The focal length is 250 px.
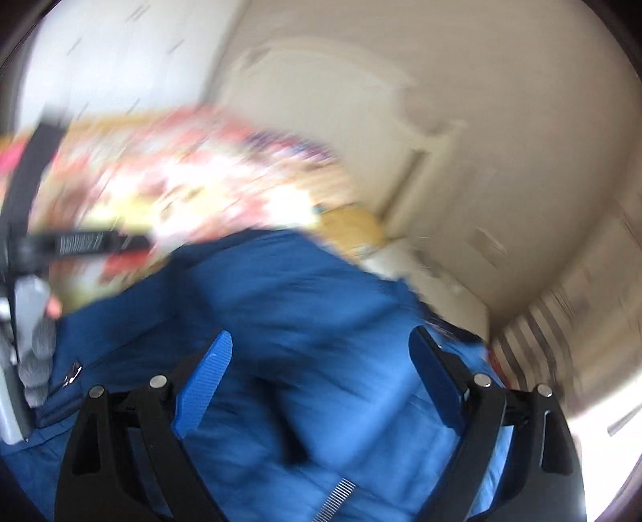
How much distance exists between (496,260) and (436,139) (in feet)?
1.692

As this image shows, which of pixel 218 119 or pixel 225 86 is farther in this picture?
pixel 225 86

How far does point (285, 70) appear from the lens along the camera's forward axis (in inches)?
39.97

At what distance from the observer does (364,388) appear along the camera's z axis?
167 millimetres

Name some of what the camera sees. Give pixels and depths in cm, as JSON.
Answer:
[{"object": "blue padded zip-up jacket", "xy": [305, 321], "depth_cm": 19.7}]

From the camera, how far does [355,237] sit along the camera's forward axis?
0.828 metres

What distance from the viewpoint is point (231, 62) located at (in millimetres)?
1190

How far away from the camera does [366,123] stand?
2.964 feet

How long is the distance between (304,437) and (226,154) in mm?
423

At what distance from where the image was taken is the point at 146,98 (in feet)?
3.588

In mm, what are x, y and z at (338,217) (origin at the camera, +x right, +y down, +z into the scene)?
(64, -167, 877)

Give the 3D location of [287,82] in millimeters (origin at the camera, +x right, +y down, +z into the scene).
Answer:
(-170, -943, 1030)

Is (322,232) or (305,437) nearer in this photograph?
(305,437)

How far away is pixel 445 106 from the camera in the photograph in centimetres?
73.0

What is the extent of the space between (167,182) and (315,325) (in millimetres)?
275

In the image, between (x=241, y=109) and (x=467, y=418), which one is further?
(x=241, y=109)

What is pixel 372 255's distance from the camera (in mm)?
762

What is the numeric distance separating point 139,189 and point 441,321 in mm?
459
